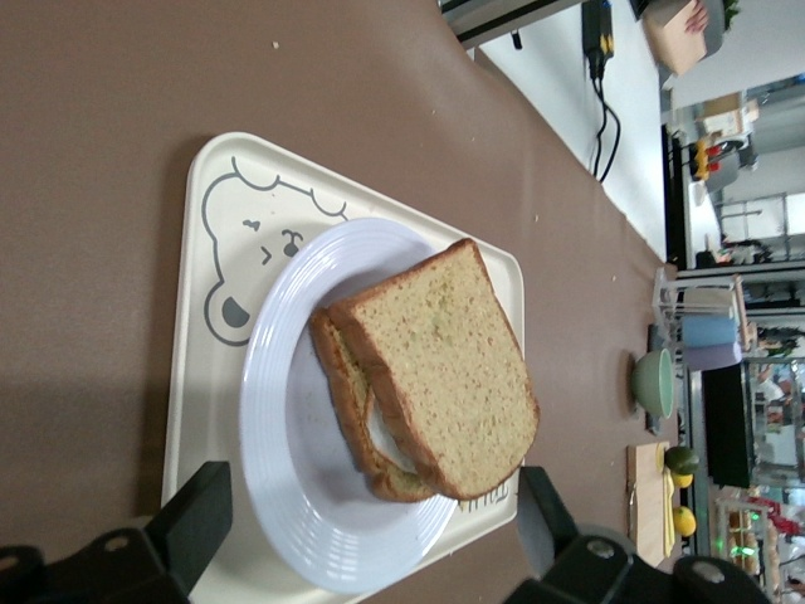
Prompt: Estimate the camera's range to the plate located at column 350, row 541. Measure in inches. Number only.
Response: 11.1

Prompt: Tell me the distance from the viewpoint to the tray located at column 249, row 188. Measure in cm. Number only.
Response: 27.2

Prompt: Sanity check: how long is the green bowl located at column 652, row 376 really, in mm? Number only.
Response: 121

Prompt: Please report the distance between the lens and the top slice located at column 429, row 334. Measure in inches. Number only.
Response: 11.2

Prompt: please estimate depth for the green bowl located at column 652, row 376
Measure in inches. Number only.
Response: 36.3

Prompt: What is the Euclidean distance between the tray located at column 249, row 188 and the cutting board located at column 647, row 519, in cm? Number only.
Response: 97.4

